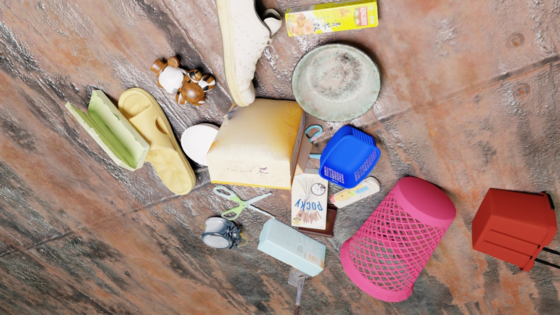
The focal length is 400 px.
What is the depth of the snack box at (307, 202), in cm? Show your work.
Opposite edges: (310, 169), (307, 228)
Real span across the line of sight ≈ 13.5 cm
Span in pixels = √((310 - 307)² + (228 - 169)²) = 59 px
Distance = focal length · real span / span in pixels = 400 · 13.5 / 59 = 91.5 cm
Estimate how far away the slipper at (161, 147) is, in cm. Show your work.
Opposite edges: (129, 88), (185, 194)
Real span across the line of sight ≈ 26.0 cm
Span in pixels = √((185 - 129)² + (194 - 88)²) = 120 px
Distance = focal length · real span / span in pixels = 400 · 26.0 / 120 = 86.7 cm
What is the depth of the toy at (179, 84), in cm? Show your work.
Opposite edges: (150, 68), (205, 96)
Real span across the line of sight ≈ 11.9 cm
Span in pixels = √((205 - 150)² + (96 - 68)²) = 62 px
Distance = focal length · real span / span in pixels = 400 · 11.9 / 62 = 76.8 cm
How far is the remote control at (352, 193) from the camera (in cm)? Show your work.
Opposite edges: (332, 203), (378, 180)
Real span across the line of sight ≈ 11.6 cm
Span in pixels = √((378 - 332)² + (203 - 180)²) = 51 px
Distance = focal length · real span / span in pixels = 400 · 11.6 / 51 = 91.0 cm
